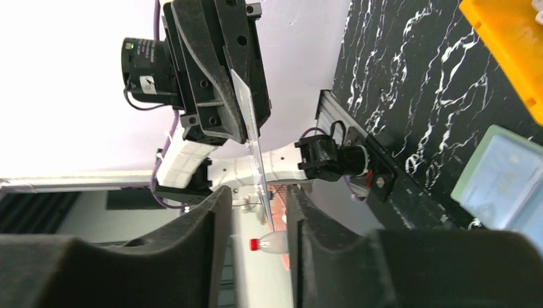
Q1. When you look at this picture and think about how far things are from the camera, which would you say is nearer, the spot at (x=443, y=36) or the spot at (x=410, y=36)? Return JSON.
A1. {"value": "spot at (x=443, y=36)"}

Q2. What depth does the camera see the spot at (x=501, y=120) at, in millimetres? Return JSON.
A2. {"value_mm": 306}

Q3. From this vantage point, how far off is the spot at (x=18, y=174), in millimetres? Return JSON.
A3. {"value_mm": 793}

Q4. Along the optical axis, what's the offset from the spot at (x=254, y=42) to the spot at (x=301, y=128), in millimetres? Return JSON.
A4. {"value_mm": 643}

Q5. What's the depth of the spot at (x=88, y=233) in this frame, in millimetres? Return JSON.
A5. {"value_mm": 3080}

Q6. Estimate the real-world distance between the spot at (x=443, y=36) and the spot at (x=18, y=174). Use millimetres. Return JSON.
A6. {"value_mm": 1078}

